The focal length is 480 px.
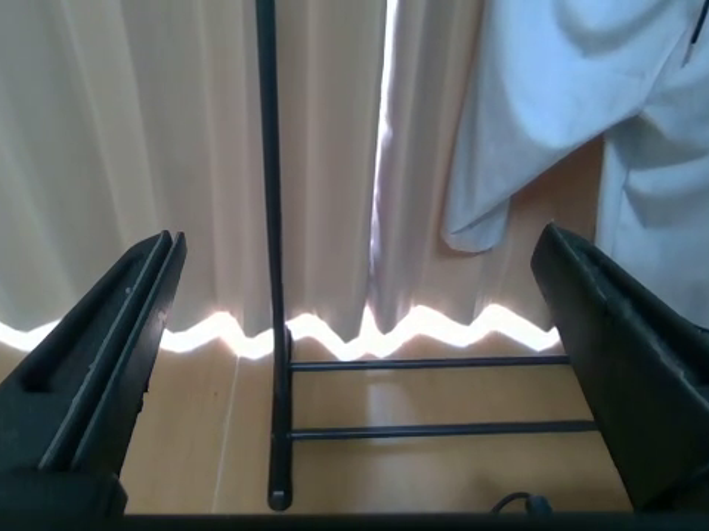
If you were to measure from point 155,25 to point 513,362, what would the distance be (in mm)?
877

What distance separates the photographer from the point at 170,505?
747mm

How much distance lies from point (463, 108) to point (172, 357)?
2.434 ft

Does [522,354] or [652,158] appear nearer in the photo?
[652,158]

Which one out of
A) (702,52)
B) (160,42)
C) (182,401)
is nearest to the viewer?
(702,52)

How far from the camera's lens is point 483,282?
3.351 ft

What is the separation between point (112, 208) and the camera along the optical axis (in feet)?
2.832

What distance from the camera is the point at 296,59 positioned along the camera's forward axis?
75.0 centimetres

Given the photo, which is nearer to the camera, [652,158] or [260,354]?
[652,158]

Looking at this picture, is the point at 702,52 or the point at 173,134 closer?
the point at 702,52

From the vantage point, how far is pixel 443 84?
0.756 metres

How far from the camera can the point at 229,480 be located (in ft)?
2.578

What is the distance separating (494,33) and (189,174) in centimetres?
52.3

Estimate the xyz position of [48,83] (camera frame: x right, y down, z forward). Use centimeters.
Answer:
(-47.6, -28.4, 71.3)

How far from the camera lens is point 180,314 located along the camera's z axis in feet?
3.267

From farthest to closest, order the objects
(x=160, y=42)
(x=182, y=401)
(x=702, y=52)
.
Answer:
(x=182, y=401) → (x=160, y=42) → (x=702, y=52)

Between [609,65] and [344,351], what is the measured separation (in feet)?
2.250

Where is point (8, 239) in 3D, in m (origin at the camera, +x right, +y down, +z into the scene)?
(-0.657, -0.049, 0.866)

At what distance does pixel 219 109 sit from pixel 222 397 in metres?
0.529

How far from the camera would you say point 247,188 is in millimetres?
824

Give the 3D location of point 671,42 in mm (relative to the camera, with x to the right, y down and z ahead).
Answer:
(348, -247, 554)

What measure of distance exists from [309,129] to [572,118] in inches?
16.08

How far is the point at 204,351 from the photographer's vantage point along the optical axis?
100.2cm
